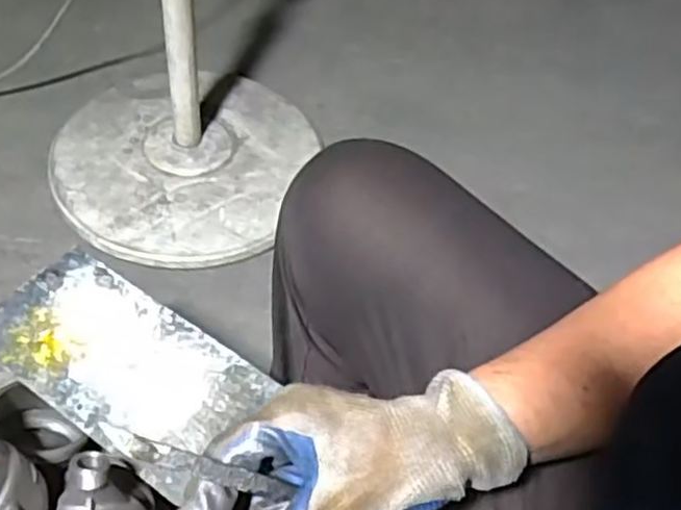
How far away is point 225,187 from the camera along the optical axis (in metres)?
1.024

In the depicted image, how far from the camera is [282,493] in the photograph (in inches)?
14.05

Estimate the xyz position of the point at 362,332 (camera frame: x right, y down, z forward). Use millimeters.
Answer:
(13, 48, 463)

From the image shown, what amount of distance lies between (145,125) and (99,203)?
0.152 meters

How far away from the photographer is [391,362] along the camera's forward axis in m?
0.454

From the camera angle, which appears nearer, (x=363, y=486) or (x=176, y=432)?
(x=363, y=486)

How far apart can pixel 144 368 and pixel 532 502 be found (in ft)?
1.019

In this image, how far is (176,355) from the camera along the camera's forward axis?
58.8 cm

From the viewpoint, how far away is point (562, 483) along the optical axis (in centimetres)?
40.8

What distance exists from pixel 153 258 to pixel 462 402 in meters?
0.686

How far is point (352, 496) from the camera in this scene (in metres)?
0.322

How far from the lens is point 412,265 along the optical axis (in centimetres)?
44.7

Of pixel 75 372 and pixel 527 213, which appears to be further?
pixel 527 213

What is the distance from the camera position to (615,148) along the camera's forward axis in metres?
1.226

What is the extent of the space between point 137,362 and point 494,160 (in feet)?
2.521

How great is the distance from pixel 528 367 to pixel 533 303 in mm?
85

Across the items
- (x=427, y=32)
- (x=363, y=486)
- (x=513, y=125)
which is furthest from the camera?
(x=427, y=32)

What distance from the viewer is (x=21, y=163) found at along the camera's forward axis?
106.4 centimetres

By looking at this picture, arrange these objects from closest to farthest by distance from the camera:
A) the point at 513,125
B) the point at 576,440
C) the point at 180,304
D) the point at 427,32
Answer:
the point at 576,440
the point at 180,304
the point at 513,125
the point at 427,32

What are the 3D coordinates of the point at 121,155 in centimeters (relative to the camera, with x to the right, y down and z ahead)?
(-30.8, -13.9, 104.3)

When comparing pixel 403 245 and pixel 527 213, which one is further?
pixel 527 213

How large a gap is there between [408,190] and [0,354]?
1.125 feet

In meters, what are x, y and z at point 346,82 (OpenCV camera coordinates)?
(0.009, -0.305, 1.339)
